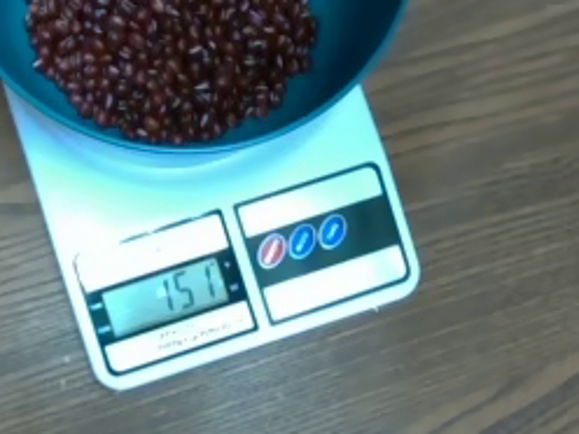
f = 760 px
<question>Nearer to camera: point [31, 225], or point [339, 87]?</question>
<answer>point [339, 87]</answer>
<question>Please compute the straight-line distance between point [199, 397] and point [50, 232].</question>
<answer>10.0 centimeters</answer>
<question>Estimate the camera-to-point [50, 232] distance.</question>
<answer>32.2 centimeters</answer>
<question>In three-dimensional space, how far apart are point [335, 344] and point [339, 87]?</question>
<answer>13.0 centimeters</answer>
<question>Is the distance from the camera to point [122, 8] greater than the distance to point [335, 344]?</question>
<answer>no</answer>
